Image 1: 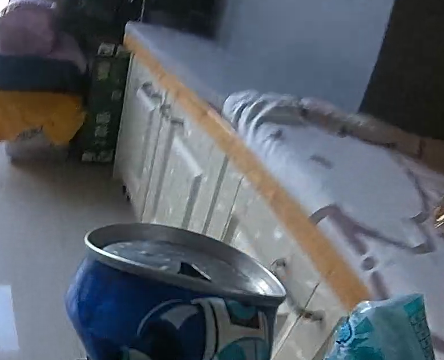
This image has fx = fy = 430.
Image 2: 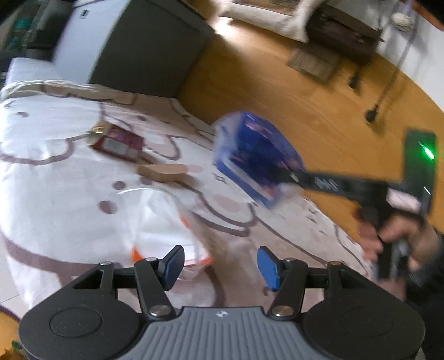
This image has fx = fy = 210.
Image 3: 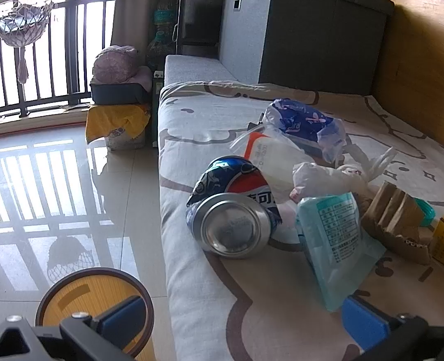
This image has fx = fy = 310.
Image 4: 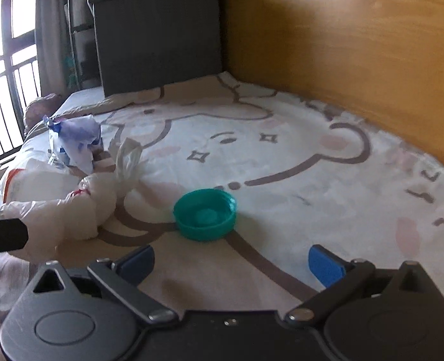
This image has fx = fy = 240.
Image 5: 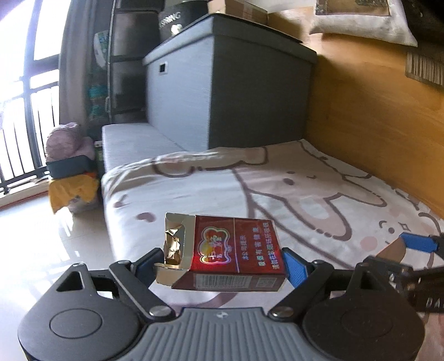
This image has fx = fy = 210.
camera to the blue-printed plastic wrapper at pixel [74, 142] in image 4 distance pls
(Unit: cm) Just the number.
20.8
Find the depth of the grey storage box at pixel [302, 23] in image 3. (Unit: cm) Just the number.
68.3
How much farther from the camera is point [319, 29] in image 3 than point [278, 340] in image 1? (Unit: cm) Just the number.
17.2
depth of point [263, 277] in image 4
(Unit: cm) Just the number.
14.3
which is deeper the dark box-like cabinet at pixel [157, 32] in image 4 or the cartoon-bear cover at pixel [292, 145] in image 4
dark box-like cabinet
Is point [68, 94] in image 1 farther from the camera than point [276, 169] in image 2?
yes
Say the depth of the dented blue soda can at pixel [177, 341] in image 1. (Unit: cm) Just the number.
8.0
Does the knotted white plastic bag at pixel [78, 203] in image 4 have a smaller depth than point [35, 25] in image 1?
yes
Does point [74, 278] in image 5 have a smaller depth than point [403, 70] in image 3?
yes
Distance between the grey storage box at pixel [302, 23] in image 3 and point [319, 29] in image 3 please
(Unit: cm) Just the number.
5.0
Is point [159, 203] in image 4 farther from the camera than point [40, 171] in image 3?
no
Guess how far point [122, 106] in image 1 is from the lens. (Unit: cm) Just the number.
139.6
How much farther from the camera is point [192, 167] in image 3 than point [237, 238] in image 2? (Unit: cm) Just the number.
13.3
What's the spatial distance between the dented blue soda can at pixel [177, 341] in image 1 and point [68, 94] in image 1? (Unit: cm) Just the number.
135.3
